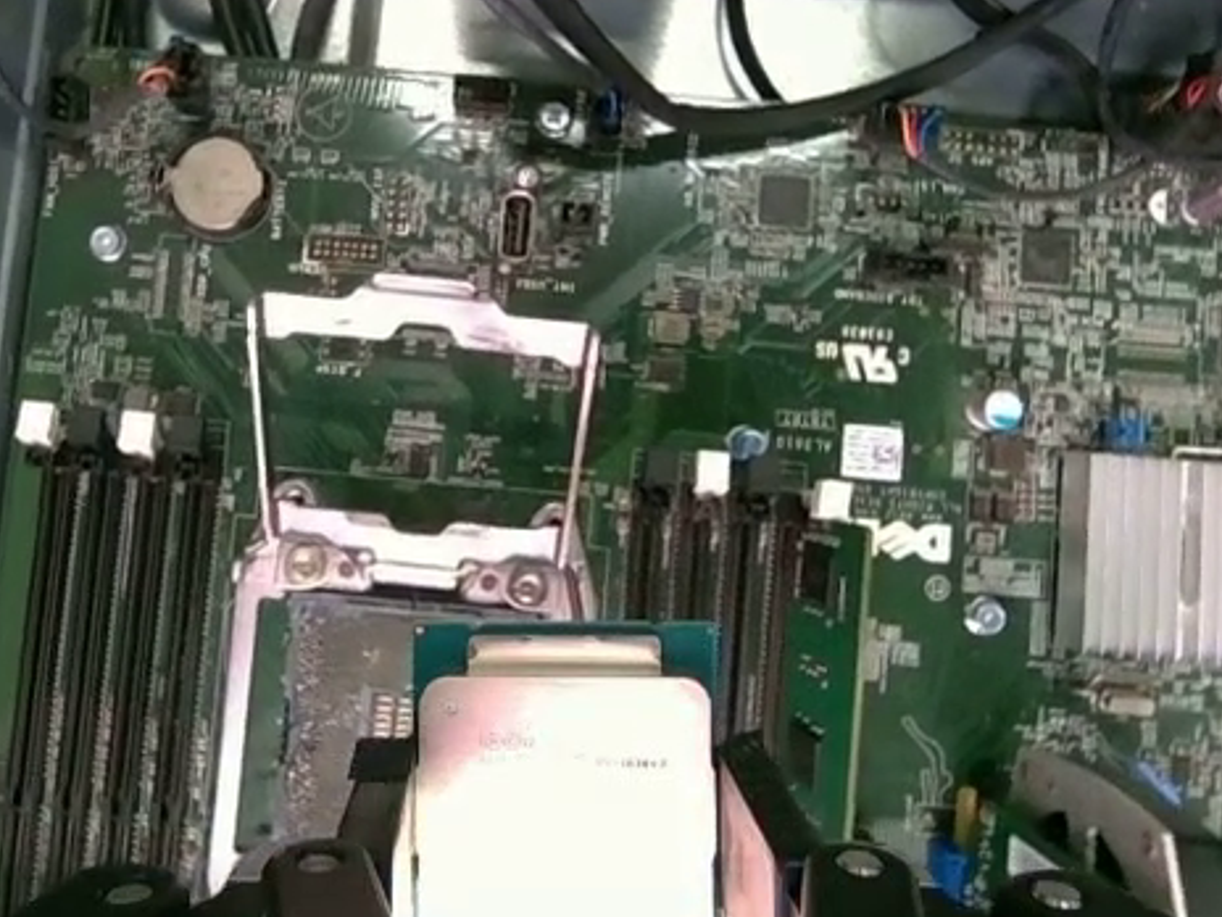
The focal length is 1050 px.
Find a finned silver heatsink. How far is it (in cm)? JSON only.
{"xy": [1175, 557], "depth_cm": 21.0}
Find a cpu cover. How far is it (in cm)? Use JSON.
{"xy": [430, 325], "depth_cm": 22.3}
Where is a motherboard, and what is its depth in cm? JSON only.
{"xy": [825, 272], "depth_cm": 22.7}
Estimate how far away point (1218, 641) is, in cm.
21.0
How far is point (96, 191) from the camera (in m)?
0.229
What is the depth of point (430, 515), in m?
0.223
